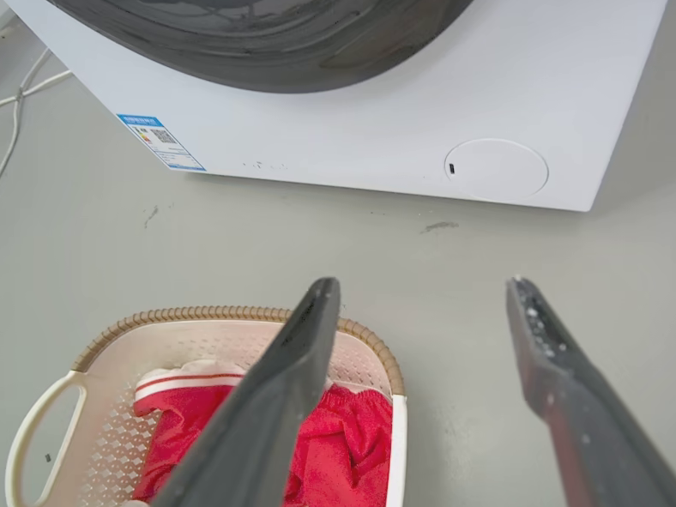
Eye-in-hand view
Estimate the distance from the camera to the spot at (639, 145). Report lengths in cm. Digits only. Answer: 51.1
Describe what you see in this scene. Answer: A white front-loading appliance, which looks like a washing machine, stands on a grey floor. In front of it is a pale laundry basket with a tan wrapped rim and red clothing inside. Two dark gripper fingers reach into view from the bottom of the picture.
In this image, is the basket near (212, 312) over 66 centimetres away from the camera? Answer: no
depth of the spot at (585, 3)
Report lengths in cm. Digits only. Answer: 26.5
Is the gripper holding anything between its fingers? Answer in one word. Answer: No
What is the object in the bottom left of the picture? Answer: It is a pale plastic basket with clothes in it.
